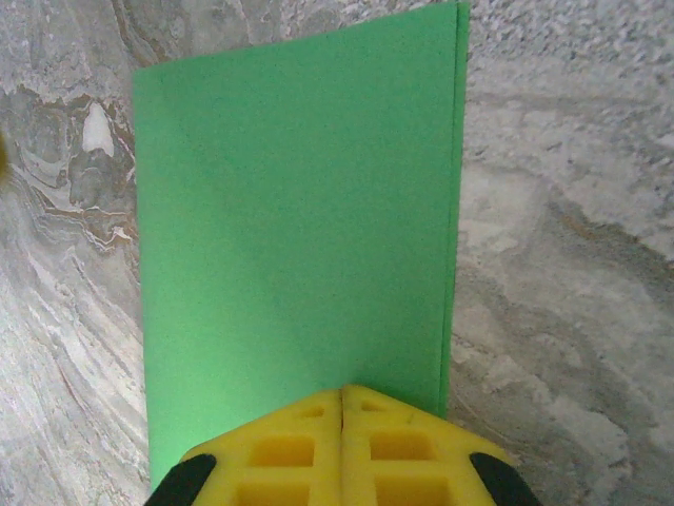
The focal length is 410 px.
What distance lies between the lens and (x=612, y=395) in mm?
66

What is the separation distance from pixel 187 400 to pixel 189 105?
0.09m

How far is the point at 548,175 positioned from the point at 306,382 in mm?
71

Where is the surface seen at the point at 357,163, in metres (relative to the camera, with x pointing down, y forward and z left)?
(-0.019, 0.088, -0.004)

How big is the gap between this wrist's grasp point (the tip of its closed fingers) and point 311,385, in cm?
1.2

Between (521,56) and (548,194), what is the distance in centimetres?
2.4

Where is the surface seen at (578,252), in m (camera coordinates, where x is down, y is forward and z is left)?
(0.000, 0.067, -0.039)

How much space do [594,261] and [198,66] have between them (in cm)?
10.6

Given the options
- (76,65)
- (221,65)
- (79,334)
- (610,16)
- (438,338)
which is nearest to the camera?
(610,16)

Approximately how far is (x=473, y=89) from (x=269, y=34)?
0.05 meters

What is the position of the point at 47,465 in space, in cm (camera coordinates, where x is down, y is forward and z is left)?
(10.6, 20.3, 14.5)

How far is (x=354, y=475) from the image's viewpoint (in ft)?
0.19

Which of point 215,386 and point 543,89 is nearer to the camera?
point 543,89

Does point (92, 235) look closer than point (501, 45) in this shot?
No

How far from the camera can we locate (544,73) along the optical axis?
0.219ft

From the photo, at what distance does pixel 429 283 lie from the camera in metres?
0.08

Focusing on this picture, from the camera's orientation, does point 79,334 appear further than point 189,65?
Yes

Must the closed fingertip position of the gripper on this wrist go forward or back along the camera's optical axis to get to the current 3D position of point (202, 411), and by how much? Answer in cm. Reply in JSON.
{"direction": "forward", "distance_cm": 3.4}

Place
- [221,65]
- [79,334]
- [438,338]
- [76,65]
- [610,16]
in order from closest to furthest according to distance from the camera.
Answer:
[610,16] → [438,338] → [221,65] → [76,65] → [79,334]

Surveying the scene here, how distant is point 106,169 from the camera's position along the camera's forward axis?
14.4 cm

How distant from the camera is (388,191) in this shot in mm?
85

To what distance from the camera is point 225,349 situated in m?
0.12

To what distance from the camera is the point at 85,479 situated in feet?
0.59

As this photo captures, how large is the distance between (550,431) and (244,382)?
3.02 inches

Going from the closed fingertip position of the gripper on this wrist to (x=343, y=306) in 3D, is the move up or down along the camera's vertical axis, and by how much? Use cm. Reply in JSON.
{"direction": "up", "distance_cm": 2.3}

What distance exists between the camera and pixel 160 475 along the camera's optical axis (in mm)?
145

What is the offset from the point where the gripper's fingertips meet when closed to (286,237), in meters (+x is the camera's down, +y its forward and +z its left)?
(-0.039, 0.008, 0.014)
